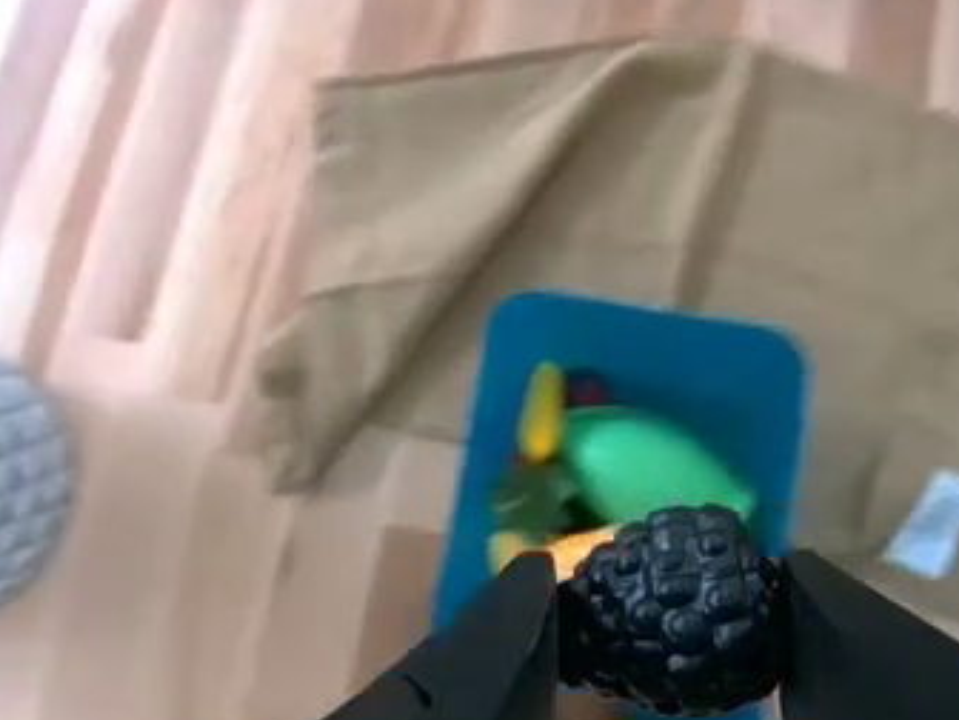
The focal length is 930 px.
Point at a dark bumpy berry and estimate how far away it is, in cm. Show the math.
Pixel: (669, 598)
Edge pixels: (672, 510), (672, 712)
Size in the image = 712 - 510 = 202 px
Physical size ≈ 2.3 cm
Depth = focal length * physical size / size in the image = 930 * 2.3 / 202 = 10.6 cm
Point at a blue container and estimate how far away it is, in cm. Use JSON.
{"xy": [709, 372], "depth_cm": 39.1}
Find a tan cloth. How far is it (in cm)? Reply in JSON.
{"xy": [683, 175], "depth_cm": 44.8}
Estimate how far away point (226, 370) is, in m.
0.437
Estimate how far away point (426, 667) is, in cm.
7.5
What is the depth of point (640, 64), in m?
0.460
